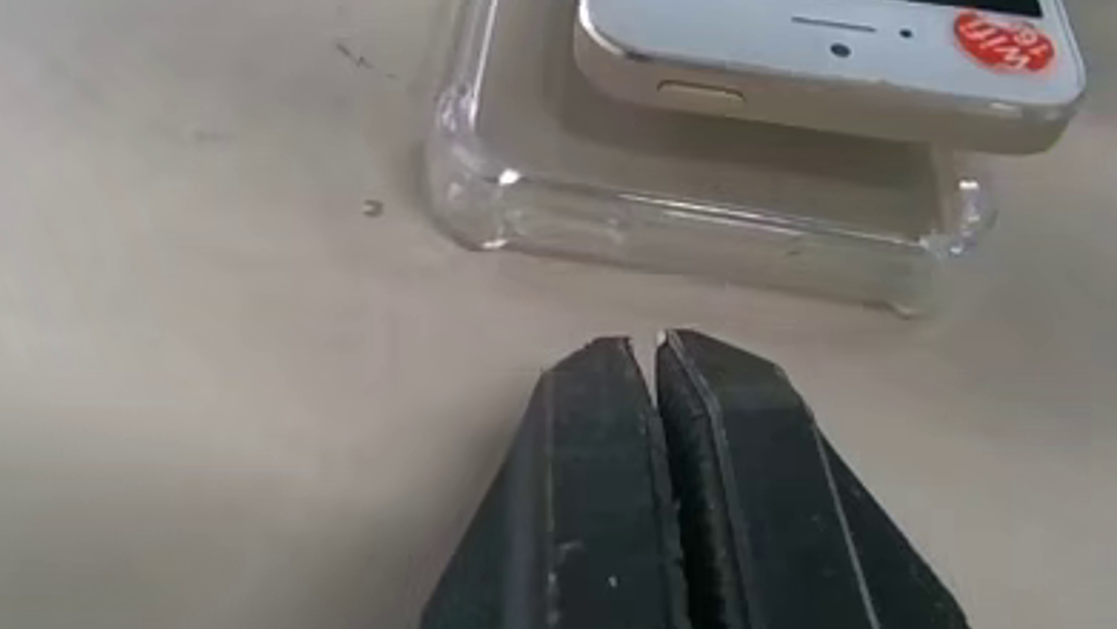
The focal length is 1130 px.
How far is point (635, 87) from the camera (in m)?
0.110
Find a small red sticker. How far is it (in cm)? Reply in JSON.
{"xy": [1001, 41], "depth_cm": 11.4}
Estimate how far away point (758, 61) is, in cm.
10.9
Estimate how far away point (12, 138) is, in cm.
11.4
